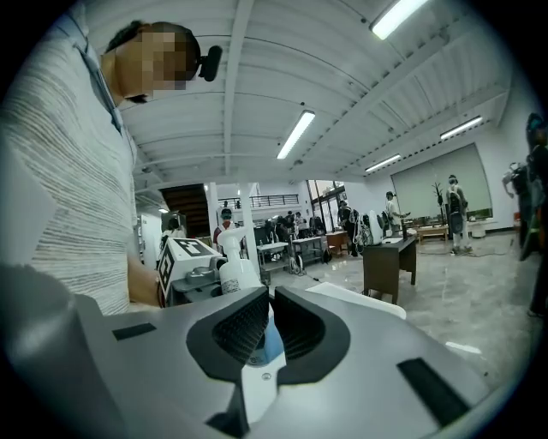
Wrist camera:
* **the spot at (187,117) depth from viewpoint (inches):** 54
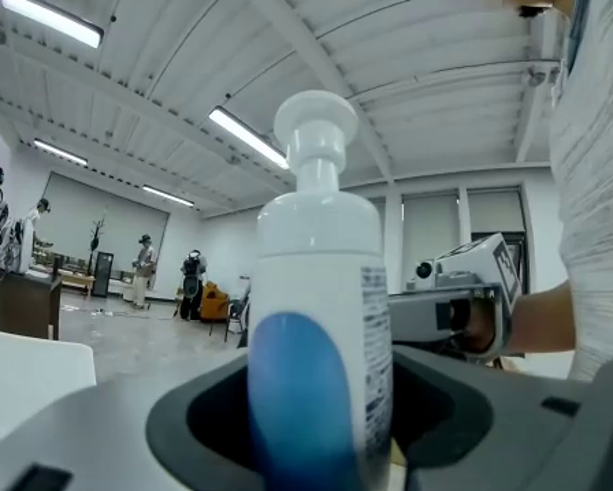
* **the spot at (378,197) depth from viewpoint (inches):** 124
